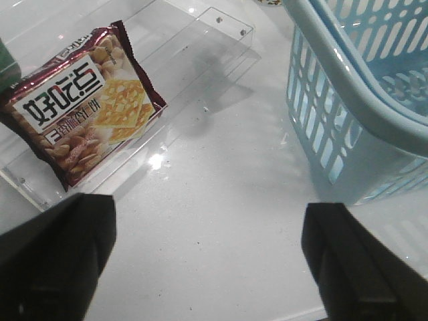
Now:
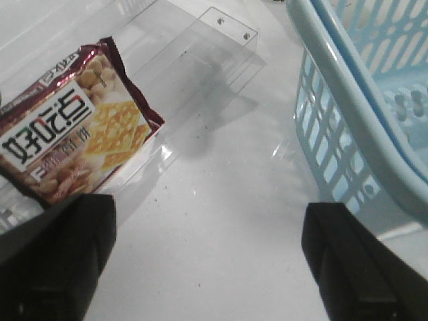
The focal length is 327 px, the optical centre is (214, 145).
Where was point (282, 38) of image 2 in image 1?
[276, 35]
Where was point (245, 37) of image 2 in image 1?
[242, 33]
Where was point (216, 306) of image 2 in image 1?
[213, 265]
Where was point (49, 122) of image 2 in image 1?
[64, 90]
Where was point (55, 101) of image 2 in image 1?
[70, 71]
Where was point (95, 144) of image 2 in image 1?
[104, 115]
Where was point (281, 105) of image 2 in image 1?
[275, 91]
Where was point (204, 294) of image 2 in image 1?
[202, 254]
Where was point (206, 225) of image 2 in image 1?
[205, 195]
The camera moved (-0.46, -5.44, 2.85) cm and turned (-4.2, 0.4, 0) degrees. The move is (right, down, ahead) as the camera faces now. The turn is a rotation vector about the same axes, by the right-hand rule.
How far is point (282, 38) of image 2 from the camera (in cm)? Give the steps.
In image 1: (276, 35)
Lens distortion: small
Corrected for the turn = (276, 35) rotated by (4.2, -0.4, 0) degrees = (275, 8)
Parallax in y = 8 - 38 = -30 px
Pixels from centre = 8 - 145 = -137 px
Depth = (focal length * move down - pixels from centre * move ahead) / parallax = (327 * (-5.44) - (-137) * 2.85) / (-30) = (-1778.88 - (-390.45)) / (-30) = -1388.43 / (-30) = 46.3 cm
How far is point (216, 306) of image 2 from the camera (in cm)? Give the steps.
In image 1: (213, 265)
Lens distortion: small
Corrected for the turn = (213, 265) rotated by (4.2, -0.4, 0) degrees = (211, 238)
Parallax in y = 238 - 306 = -68 px
Pixels from centre = 238 - 145 = 93 px
Depth = (focal length * move down - pixels from centre * move ahead) / parallax = (327 * (-5.44) - 93 * 2.85) / (-68) = (-1778.88 - 265.05) / (-68) = -2043.93 / (-68) = 30.1 cm
